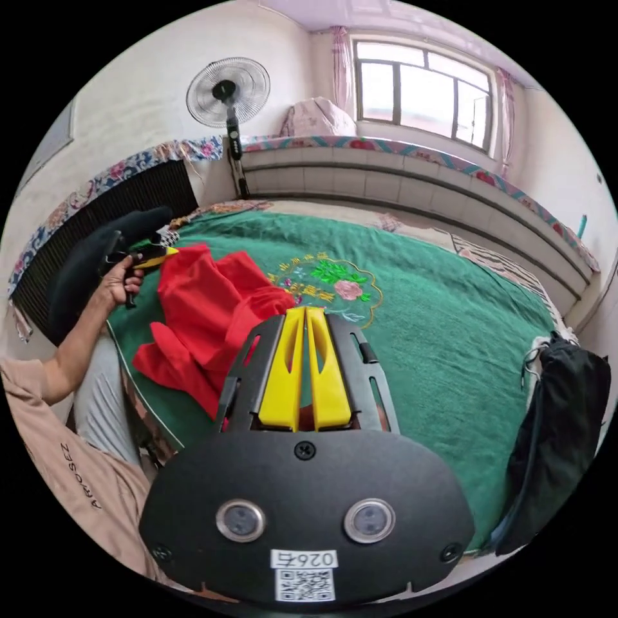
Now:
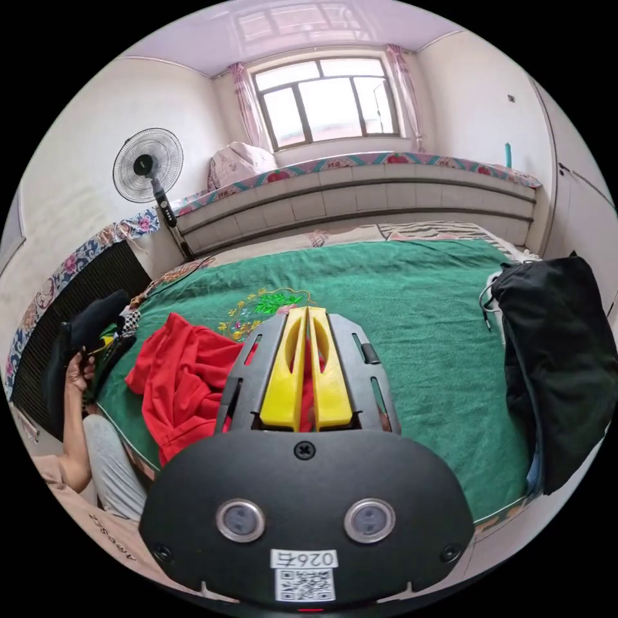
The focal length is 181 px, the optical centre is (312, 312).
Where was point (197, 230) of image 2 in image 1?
[260, 171]
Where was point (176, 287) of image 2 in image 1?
[225, 221]
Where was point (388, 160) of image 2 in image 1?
[477, 175]
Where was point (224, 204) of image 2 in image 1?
[297, 154]
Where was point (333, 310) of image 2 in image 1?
[398, 307]
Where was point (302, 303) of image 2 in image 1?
[366, 285]
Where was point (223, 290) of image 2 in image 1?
[276, 240]
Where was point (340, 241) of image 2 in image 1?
[413, 235]
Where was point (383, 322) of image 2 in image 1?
[442, 339]
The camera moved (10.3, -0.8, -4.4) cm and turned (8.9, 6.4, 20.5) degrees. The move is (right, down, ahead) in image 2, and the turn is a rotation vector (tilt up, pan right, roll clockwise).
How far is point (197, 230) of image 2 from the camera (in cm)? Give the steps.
Same point in image 1: (260, 171)
Lens distortion: too large to triangulate
Estimated depth ≈ 155.3 cm
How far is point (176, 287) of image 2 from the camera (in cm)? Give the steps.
Same point in image 1: (225, 221)
Lens distortion: too large to triangulate
Estimated depth ≈ 89.6 cm
